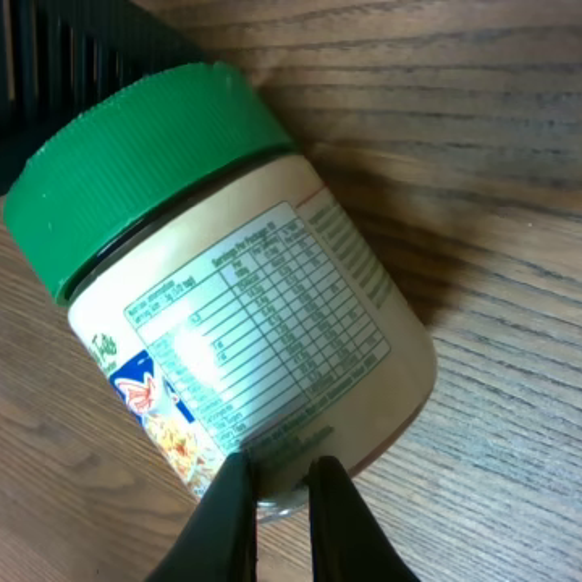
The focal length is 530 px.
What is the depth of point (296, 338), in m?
0.100
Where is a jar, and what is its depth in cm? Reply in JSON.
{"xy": [251, 332], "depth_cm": 9.9}
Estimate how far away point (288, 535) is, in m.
0.202
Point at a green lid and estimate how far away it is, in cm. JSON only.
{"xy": [186, 122], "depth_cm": 10.0}
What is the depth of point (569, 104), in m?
0.111
